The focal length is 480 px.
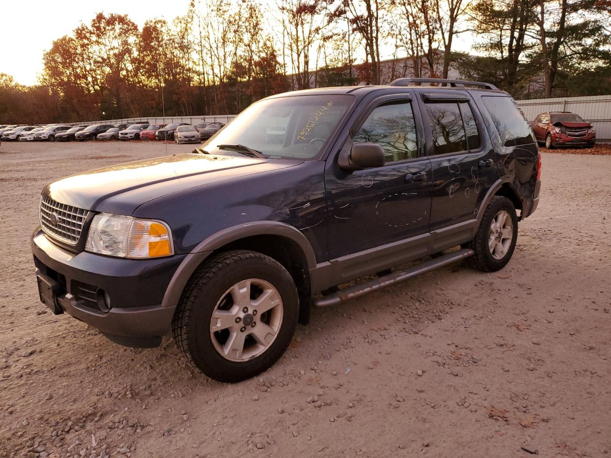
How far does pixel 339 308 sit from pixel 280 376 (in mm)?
1242

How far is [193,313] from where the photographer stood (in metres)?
2.86

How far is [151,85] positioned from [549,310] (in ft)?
223

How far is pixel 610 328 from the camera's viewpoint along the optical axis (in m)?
3.88

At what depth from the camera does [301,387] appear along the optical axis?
3.12m

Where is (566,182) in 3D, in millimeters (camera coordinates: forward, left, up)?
(11516, -6326, 1138)

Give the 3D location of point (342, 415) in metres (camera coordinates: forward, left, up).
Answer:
(2.82, -0.22, -1.11)

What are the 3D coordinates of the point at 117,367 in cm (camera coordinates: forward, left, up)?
(334, 132, -97)

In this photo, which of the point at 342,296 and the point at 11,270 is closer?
the point at 342,296

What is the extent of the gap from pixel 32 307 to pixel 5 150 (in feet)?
112

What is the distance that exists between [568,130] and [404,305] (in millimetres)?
20007

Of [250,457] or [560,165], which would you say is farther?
[560,165]

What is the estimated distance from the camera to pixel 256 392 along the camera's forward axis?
3074 millimetres

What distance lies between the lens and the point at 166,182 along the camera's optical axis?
3.09m

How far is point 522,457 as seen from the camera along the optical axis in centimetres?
244

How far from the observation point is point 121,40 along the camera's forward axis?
61938 mm

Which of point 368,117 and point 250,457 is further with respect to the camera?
point 368,117

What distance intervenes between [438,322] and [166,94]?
60.4 metres

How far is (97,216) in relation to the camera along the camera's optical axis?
9.43 ft

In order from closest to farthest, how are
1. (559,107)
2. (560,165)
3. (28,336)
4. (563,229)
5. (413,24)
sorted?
(28,336), (563,229), (560,165), (559,107), (413,24)

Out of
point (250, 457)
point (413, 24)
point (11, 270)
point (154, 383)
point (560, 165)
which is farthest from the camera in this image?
point (413, 24)

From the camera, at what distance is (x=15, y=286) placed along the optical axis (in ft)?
15.9

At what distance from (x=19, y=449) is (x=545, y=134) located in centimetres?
2335
